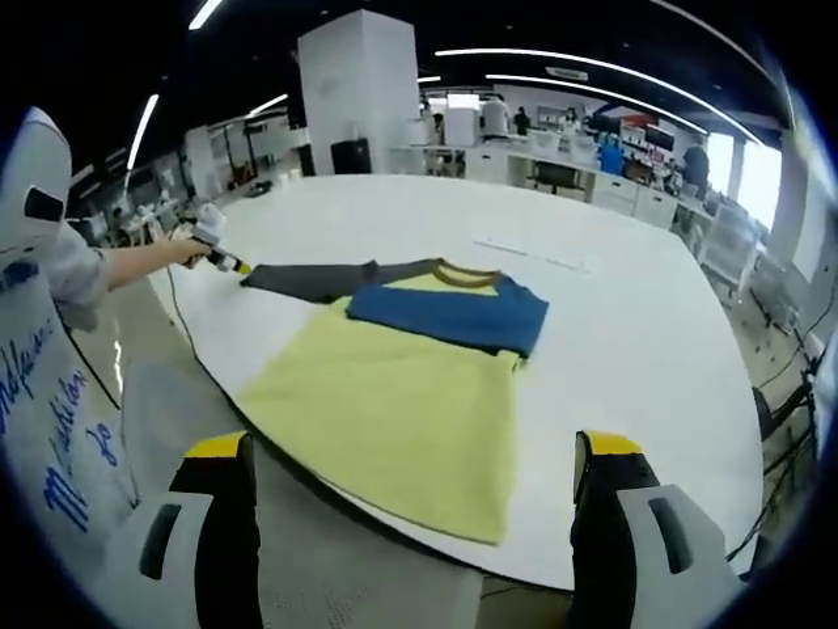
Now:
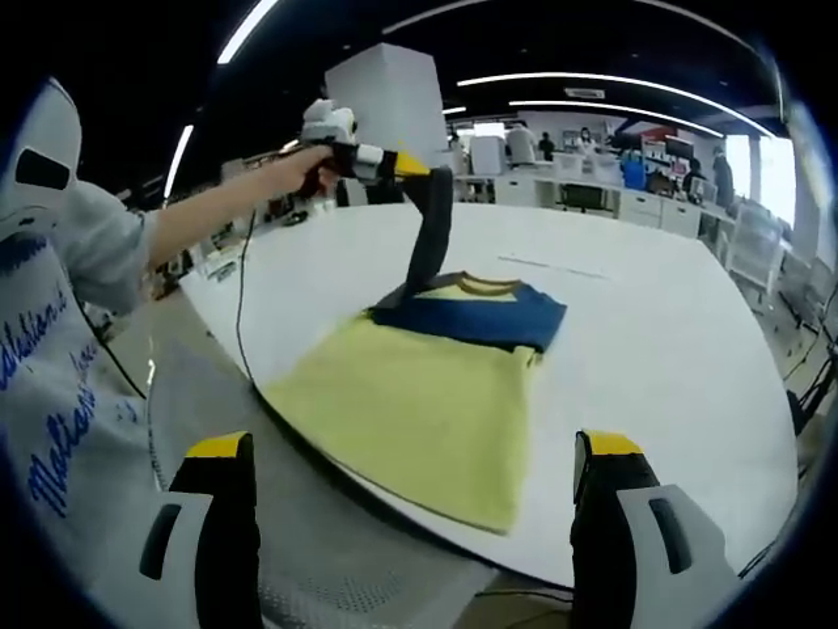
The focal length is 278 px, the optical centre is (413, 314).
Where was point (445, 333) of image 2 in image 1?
[426, 332]
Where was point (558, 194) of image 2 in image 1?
[530, 169]
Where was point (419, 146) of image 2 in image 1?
[390, 114]
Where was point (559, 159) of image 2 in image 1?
[535, 136]
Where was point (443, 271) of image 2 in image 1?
[418, 257]
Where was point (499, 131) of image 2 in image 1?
[474, 103]
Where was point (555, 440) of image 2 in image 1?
[541, 449]
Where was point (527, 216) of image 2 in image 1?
[503, 197]
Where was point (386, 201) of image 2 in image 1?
[354, 171]
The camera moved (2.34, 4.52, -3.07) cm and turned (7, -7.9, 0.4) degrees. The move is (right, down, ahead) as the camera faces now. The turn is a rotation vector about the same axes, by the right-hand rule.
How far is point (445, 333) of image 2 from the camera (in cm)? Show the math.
Same point in image 1: (426, 332)
Lens distortion: small
With the camera's turn undone = (426, 332) rotated by (-7, 7.9, -0.4) degrees = (466, 367)
Parallax in y = 367 - 333 = 34 px
Pixels from centre = 367 - 314 = 53 px
Depth = (focal length * move down - pixels from centre * move ahead) / parallax = (278 * 4.52 - 53 * (-3.07)) / 34 = (1256.56 - (-162.71)) / 34 = 1419.27 / 34 = 41.7 cm
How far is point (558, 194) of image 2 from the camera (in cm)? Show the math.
Same point in image 1: (530, 169)
Lens distortion: too large to triangulate
Depth by eye: about 269.7 cm
